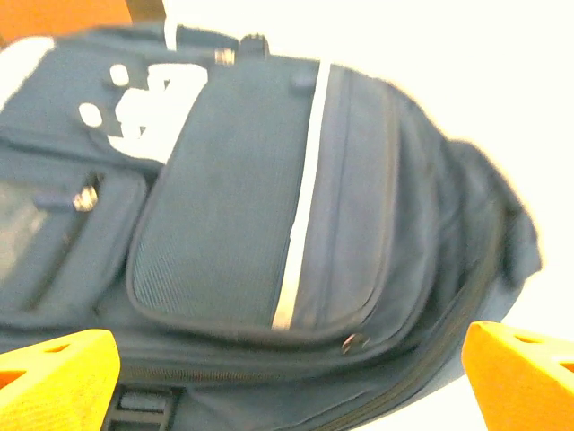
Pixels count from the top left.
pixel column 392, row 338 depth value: 7.6in
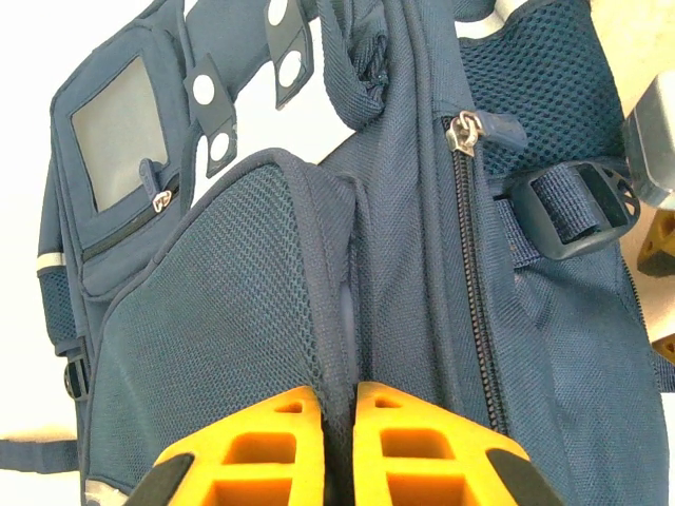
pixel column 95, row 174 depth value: 11.7in
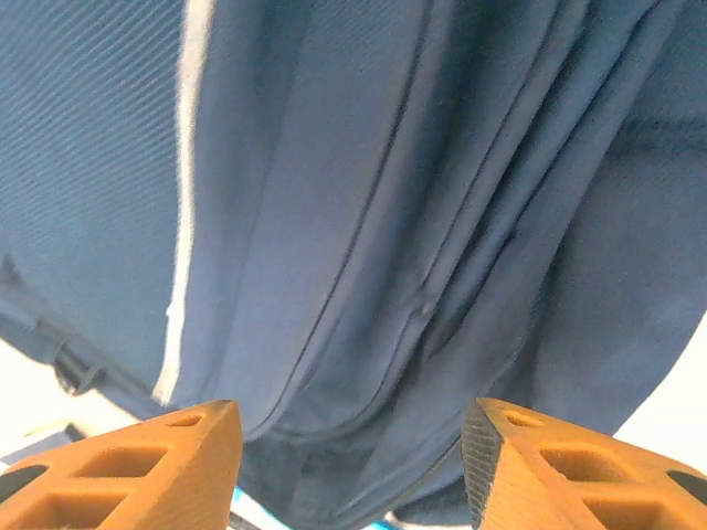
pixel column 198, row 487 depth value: 2.8in
